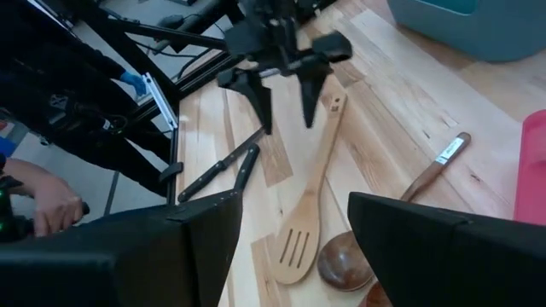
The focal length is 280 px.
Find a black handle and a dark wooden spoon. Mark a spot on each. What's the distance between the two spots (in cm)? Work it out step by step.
Black handle: at (203, 180), depth ~ 49.3 cm
Dark wooden spoon: at (345, 272), depth ~ 28.1 cm
Difference in the image plane ~ 21.1 cm
Depth difference = 49.3 - 28.1 = 21.2 cm
Total distance = sqrt(difference in the image plane**2 + depth difference**2) = sqrt(21.1**2 + 21.2**2) = 29.9 cm
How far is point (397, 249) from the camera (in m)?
0.078
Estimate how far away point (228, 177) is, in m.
0.482
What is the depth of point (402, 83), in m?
0.415
